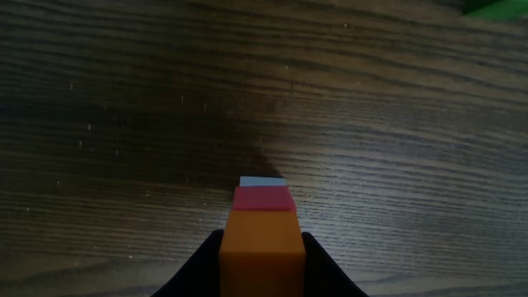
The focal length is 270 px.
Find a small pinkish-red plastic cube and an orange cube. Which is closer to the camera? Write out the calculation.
Small pinkish-red plastic cube: pixel (256, 198), depth ≈ 11.8 cm
Orange cube: pixel (262, 252), depth ≈ 7.9 cm
Comparison: 7.9 < 11.8
Answer: orange cube
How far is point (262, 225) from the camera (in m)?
0.094
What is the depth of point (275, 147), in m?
0.154
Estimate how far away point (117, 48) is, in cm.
14.2
